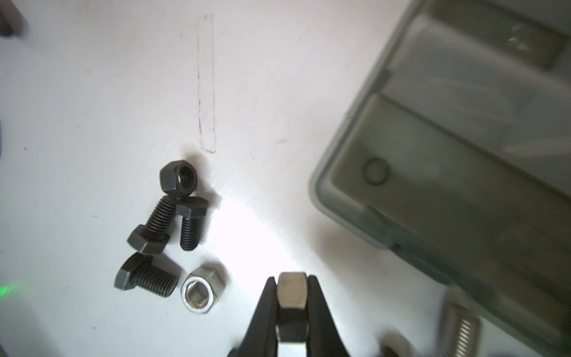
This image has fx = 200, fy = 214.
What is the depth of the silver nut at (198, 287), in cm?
12.6
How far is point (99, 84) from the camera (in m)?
0.156
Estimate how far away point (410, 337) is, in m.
0.119
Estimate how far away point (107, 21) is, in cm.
15.6
